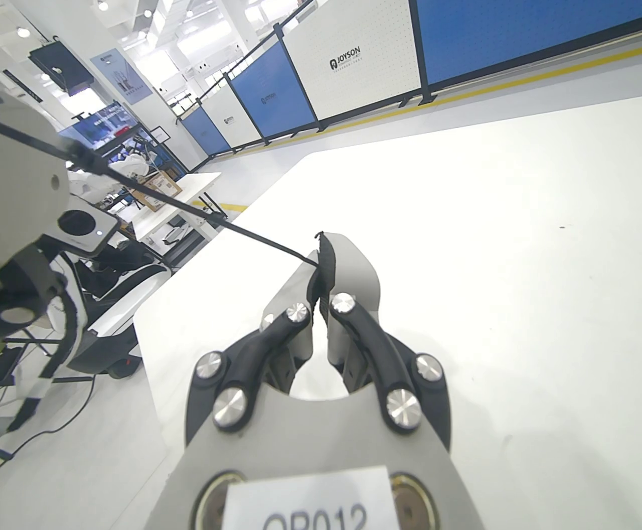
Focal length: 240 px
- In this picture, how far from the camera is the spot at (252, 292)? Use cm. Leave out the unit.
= 33.2
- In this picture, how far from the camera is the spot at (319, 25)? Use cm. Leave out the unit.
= 209.1
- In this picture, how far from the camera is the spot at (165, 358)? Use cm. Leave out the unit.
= 31.5
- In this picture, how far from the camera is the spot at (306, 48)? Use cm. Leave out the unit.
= 230.5
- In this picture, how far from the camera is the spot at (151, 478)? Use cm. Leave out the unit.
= 94.3
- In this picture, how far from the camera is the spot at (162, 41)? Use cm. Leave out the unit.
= 404.0
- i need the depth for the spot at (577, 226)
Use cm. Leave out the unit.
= 19.5
